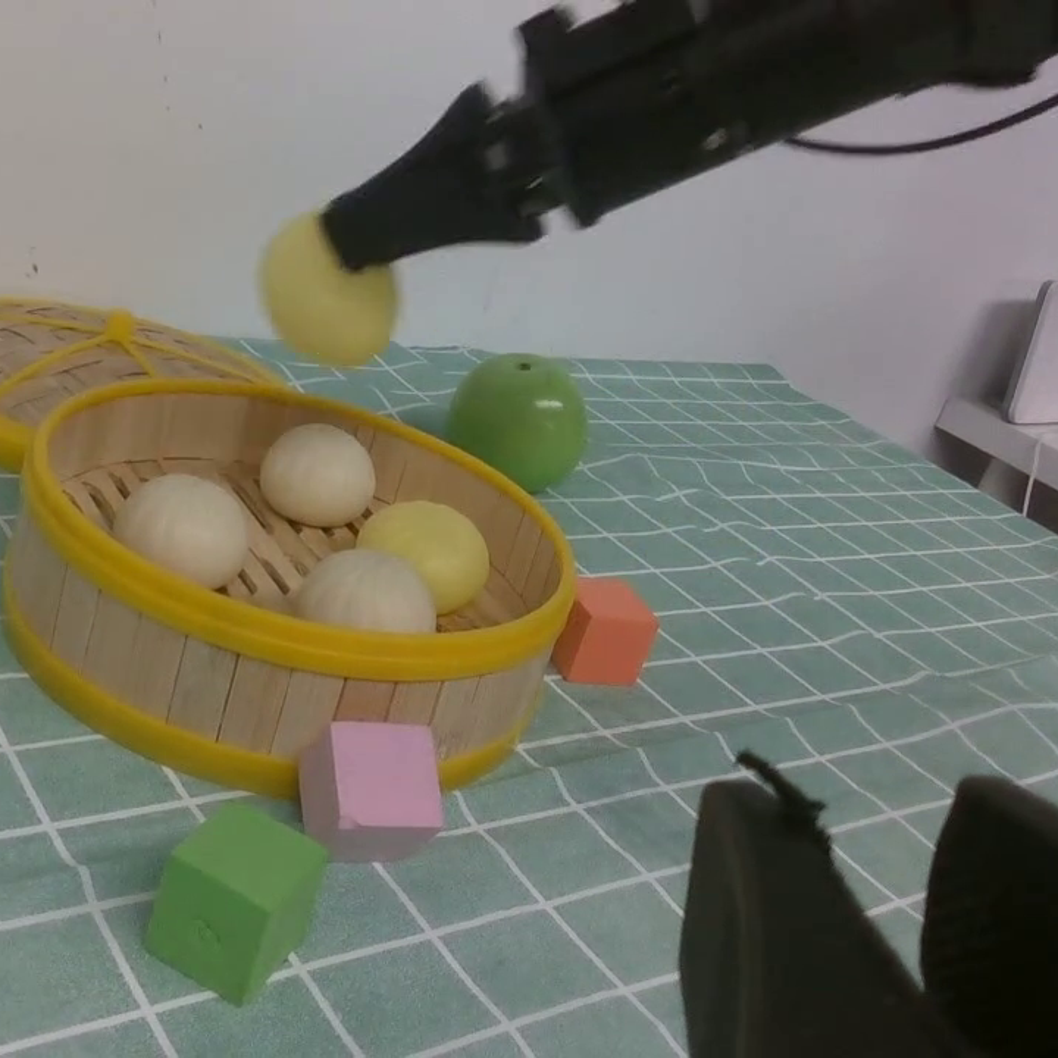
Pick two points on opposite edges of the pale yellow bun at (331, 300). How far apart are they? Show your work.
True size ≈ 6.0 cm
Edges: (265, 252), (389, 342)
Apparent size = √((389 - 265)² + (342 - 252)²) = 153 px
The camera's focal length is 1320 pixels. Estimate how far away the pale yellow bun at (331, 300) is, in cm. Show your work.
Depth = focal length × true size / apparent size = 1320 × 6.0 / 153 = 51.8 cm
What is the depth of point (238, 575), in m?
0.506
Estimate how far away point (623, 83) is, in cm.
42.3
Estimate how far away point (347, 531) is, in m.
0.594
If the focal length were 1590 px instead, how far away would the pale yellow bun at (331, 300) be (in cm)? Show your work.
Depth = focal length × true size / apparent size = 1590 × 6.0 / 153 = 62.4 cm
